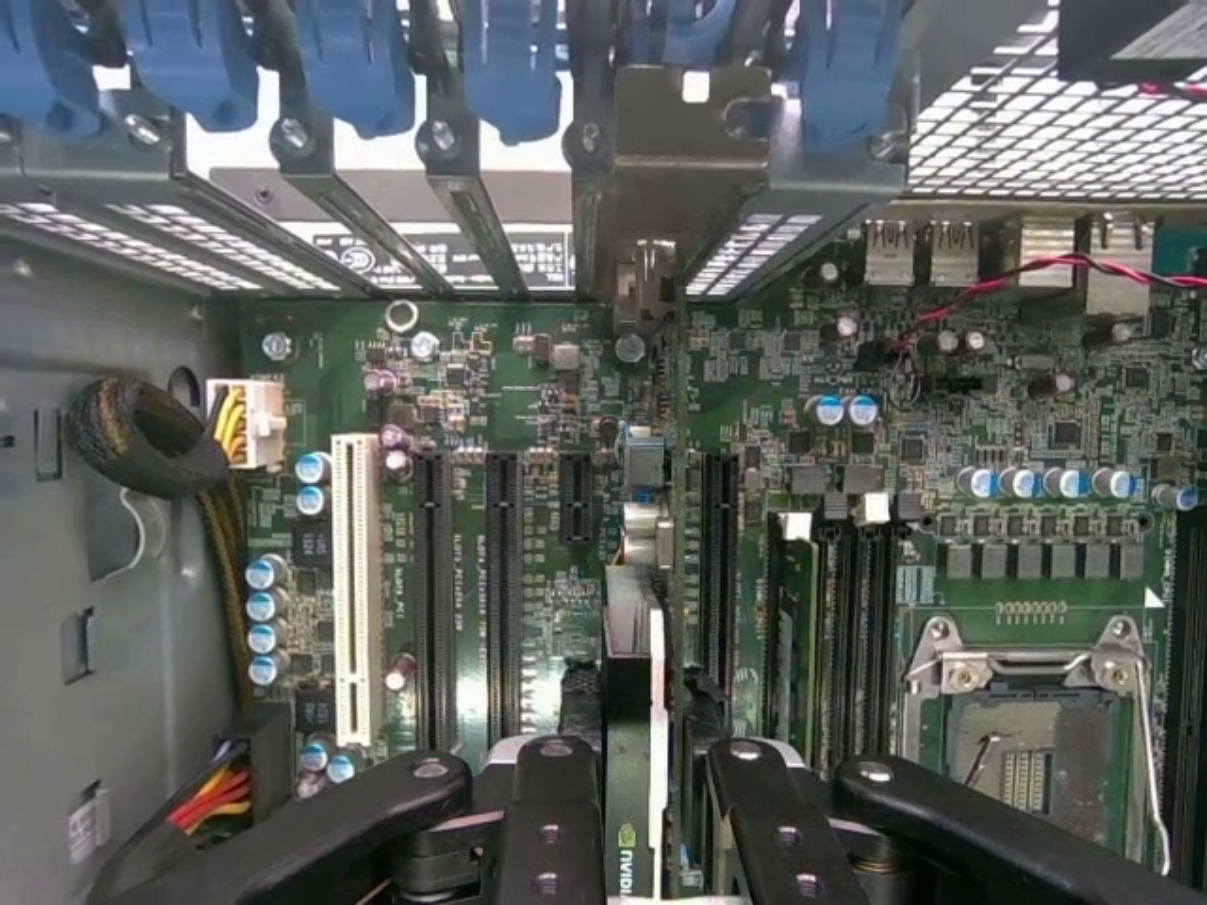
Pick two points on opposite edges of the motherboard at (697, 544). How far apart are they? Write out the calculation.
Real span ~ 27.7 cm
Opposite edges: (248, 513), (1185, 579)
Apparent span = sqrt((1185 - 248)**2 + (579 - 513)**2) = 939 px
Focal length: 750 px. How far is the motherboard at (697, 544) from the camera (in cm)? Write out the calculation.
Depth = focal length * real span / apparent span = 750 * 27.7 / 939 = 22.1 cm
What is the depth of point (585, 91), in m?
0.098
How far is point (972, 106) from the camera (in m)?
0.125
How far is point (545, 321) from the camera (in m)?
0.212
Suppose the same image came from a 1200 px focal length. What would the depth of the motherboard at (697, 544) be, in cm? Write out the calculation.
Depth = focal length * real span / apparent span = 1200 * 27.7 / 939 = 35.4 cm
